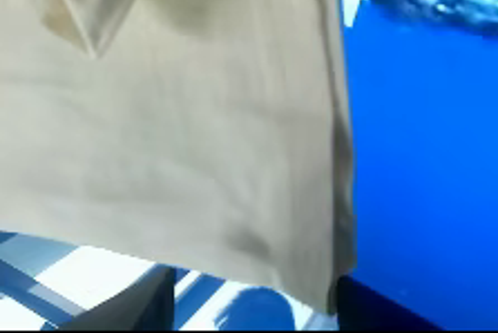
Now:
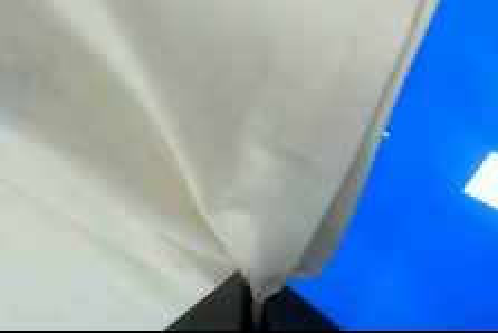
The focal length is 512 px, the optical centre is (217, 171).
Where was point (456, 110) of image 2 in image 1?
out of view
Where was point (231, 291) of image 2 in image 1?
on the gripper
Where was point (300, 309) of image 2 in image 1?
on the gripper
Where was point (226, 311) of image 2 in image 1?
on the gripper
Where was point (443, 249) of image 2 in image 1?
out of view
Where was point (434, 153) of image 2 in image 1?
out of view
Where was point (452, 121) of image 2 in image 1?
out of view
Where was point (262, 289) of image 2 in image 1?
on the gripper
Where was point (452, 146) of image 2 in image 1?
out of view
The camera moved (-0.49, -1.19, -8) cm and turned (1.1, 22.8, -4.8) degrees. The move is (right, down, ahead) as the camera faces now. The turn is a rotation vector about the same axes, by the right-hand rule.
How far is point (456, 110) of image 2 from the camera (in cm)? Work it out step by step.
Match in image 1: out of view, so can't triangulate
Depth ≈ 20.1 cm
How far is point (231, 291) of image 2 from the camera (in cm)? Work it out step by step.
Match in image 1: it moves with the camera, so can't triangulate
Depth ≈ 14.0 cm
